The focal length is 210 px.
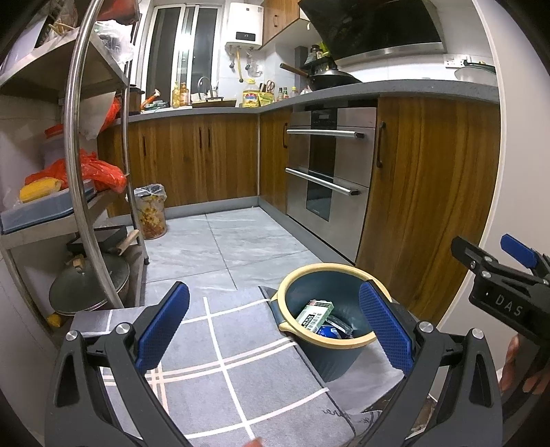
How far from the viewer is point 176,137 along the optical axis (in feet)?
4.15

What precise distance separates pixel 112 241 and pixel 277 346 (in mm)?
722

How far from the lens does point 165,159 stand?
129.3 cm

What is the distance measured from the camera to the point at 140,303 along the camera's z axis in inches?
27.27

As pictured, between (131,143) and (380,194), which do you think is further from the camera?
(131,143)

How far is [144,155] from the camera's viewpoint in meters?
1.22

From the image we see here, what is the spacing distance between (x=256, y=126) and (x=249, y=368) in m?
1.53

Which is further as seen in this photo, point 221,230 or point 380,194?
point 221,230

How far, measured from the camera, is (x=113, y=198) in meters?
0.51

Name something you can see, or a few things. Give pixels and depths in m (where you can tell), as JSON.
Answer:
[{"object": "metal shelf rack", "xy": [79, 179]}, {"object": "steel oven", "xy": [326, 172], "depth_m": 0.879}, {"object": "floral lined bin", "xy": [149, 213], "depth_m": 1.120}, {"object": "grey grid-patterned mat", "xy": [233, 371], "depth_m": 0.292}]

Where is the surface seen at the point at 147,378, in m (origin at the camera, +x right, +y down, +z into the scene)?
(-0.216, 0.265, 0.245)

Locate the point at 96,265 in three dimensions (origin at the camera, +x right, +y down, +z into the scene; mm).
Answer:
(-399, 91, 347)

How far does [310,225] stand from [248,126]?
907mm

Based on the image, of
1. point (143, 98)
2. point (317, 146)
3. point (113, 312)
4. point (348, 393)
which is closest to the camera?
point (113, 312)

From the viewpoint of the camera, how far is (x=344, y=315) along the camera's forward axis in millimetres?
556

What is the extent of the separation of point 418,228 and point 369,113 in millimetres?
410

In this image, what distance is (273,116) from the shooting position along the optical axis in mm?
1235

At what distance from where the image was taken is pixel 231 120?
1375 mm
